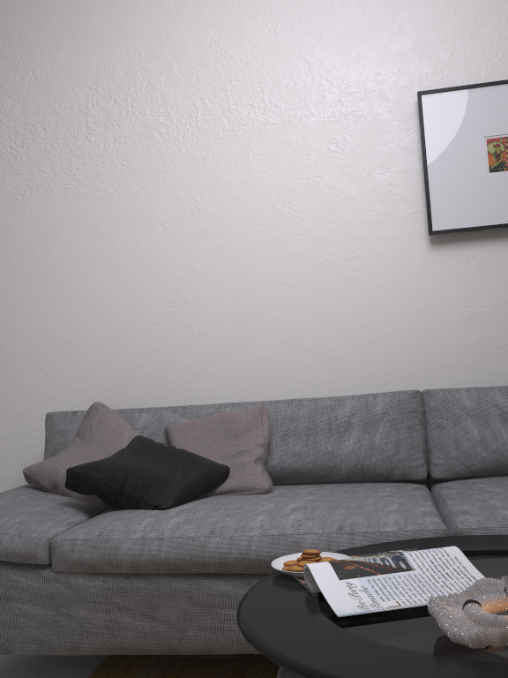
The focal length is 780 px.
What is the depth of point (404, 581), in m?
1.492
